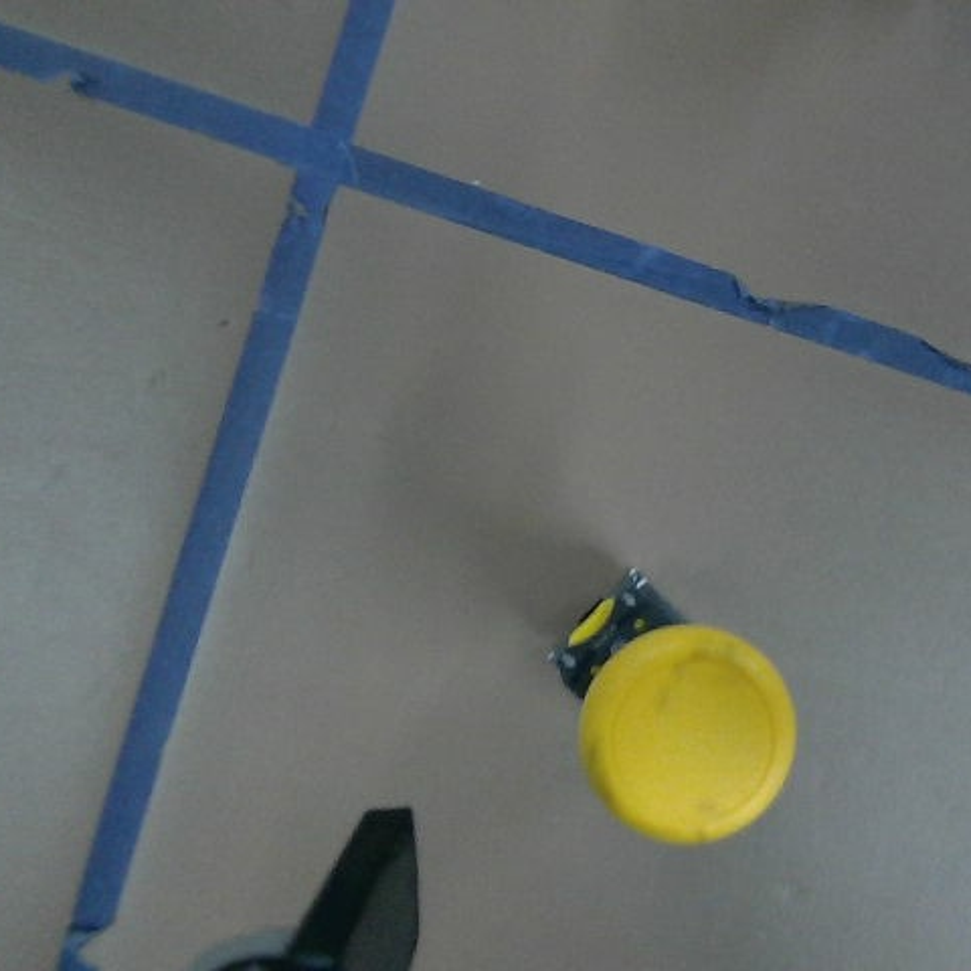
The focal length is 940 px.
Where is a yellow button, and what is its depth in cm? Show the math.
Position in the image: (686, 717)
Edge pixels: (686, 626), (686, 842)
Apparent size = 842 - 626 = 216 px
Actual size ≈ 3.9 cm
Depth = focal length × actual size / apparent size = 940 × 3.9 / 216 = 17.0 cm
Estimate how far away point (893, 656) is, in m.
0.242
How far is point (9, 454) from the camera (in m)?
0.219
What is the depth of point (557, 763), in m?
0.236
